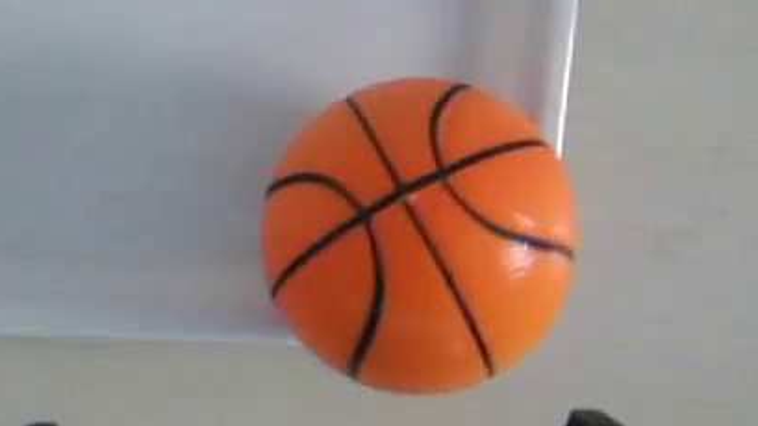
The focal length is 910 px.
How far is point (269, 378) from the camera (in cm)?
21.5
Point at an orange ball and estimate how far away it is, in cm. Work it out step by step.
Position in the image: (417, 232)
Edges: (262, 236), (577, 236)
Apparent size = 577 - 262 = 315 px
Physical size ~ 5.6 cm
Depth = focal length * physical size / apparent size = 910 * 5.6 / 315 = 16.2 cm
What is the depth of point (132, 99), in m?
0.20
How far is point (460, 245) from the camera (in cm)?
14.9
